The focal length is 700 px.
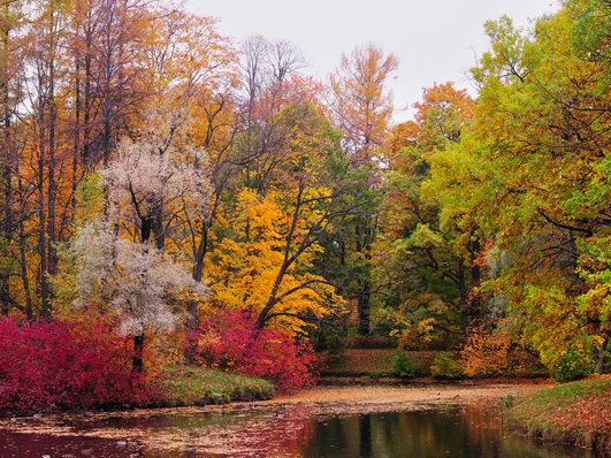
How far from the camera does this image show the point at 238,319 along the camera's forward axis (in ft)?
99.1

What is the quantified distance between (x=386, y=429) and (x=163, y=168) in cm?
1173

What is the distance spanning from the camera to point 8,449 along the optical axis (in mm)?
14154

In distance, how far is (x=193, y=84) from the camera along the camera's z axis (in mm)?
31553

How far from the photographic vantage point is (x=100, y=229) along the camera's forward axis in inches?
908

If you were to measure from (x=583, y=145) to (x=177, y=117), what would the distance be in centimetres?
1658

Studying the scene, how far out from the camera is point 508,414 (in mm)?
18029

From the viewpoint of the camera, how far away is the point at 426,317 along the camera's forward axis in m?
38.4

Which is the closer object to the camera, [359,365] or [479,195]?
[479,195]

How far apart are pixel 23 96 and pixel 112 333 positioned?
38.9ft

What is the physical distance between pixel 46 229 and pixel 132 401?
430 inches

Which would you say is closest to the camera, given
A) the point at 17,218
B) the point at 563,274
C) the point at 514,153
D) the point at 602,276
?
the point at 602,276

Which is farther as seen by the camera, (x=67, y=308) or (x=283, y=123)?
(x=283, y=123)

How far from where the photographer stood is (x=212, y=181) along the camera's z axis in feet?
106

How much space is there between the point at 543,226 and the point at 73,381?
14.5 meters

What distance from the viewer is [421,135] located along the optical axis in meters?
38.7

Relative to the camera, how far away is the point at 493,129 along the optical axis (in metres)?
17.0

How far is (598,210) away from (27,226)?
1072 inches

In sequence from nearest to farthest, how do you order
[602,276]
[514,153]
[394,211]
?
[602,276] < [514,153] < [394,211]

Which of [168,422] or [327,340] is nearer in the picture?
[168,422]

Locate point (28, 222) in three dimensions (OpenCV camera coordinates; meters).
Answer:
(-13.56, -0.31, 34.58)

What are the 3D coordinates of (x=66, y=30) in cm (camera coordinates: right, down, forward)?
(-969, -804, 2861)

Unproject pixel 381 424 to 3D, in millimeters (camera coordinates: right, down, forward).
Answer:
(2024, 5196, 18653)
